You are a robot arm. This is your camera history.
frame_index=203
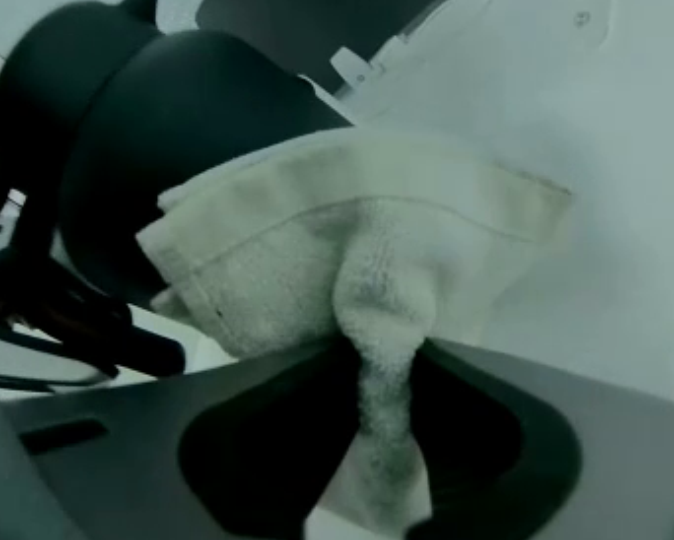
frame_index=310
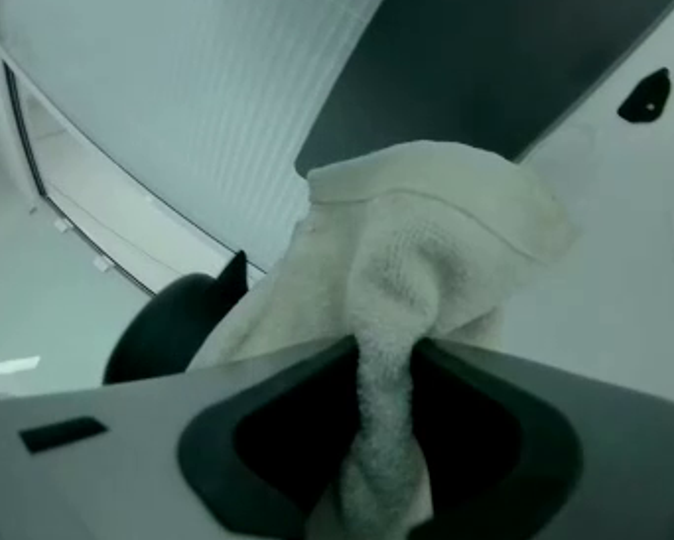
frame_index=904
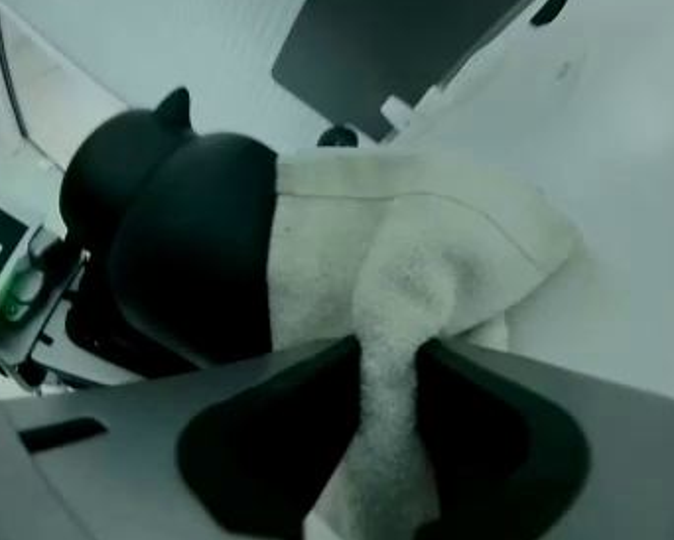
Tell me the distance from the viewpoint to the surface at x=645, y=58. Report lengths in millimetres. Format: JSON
{"estimate_mm": 77}
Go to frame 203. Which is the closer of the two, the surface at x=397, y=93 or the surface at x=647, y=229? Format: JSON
{"estimate": "surface at x=647, y=229"}
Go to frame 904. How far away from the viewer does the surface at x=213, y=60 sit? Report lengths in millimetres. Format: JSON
{"estimate_mm": 498}
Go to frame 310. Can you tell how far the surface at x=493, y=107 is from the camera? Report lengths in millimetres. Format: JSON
{"estimate_mm": 262}
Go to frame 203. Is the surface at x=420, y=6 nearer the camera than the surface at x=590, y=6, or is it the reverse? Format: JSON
{"estimate": "surface at x=590, y=6"}
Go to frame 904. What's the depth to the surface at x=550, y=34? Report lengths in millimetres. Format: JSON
{"estimate_mm": 163}
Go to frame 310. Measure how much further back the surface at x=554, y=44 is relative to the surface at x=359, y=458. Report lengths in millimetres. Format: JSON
{"estimate_mm": 71}
